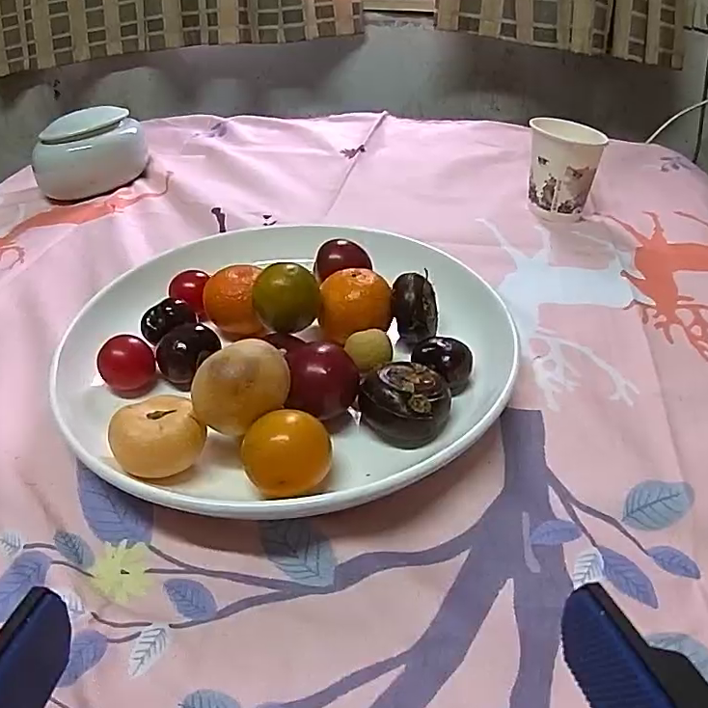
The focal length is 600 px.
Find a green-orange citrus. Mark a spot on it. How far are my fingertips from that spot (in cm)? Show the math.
Where the fingertips would meet: pixel (324, 587), depth: about 12.9 cm
Green-orange citrus: pixel (286, 295), depth: about 31.1 cm
Ahead = object depth - fingertip depth = 31.1 - 12.9 = 18.2 cm
Right of the fingertips: about -1.8 cm
Down from the fingertips: about -10.5 cm
Total distance = sqrt(ahead^2 + right^2 + down^2) = sqrt(18.2^2 + (-1.8)^2 + (-10.5)^2) = 21.1 cm
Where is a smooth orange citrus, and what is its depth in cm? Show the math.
Position in the image: (286, 451)
Edges: (239, 454), (332, 454)
Size in pixels = 332 - 239 = 93 px
True size: about 3.9 cm
Distance from the camera = focal length * true size / size in pixels = 600 * 3.9 / 93 = 25.2 cm
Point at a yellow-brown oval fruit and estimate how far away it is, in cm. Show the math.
Position in the image: (241, 384)
Edges: (195, 415), (283, 357)
Size in pixels = sqrt((283 - 195)^2 + (415 - 357)^2) = 105 px
True size: about 4.7 cm
Distance from the camera = focal length * true size / size in pixels = 600 * 4.7 / 105 = 26.9 cm
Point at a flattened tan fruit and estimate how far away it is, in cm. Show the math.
Position in the image: (156, 437)
Edges: (114, 461), (195, 416)
Size in pixels = sqrt((195 - 114)^2 + (461 - 416)^2) = 93 px
True size: about 4.3 cm
Distance from the camera = focal length * true size / size in pixels = 600 * 4.3 / 93 = 27.7 cm
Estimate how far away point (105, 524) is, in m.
0.266
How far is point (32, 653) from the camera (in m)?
0.093
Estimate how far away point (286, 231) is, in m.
0.410
